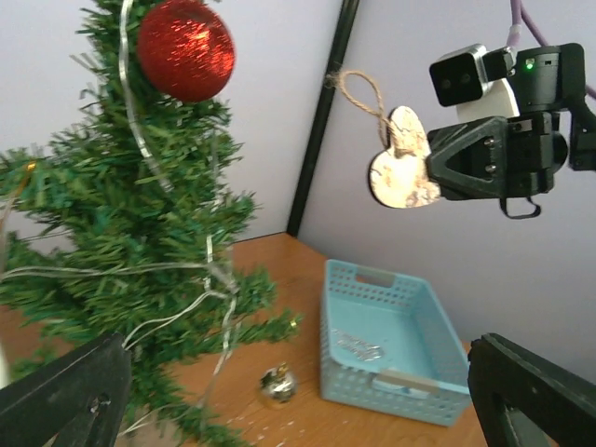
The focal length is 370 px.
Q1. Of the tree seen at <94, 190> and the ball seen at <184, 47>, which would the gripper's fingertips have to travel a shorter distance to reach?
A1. The ball

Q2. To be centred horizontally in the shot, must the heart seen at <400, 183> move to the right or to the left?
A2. Left

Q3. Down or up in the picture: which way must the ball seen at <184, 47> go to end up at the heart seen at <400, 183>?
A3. Down

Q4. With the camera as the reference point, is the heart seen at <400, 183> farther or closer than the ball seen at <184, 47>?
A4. Farther

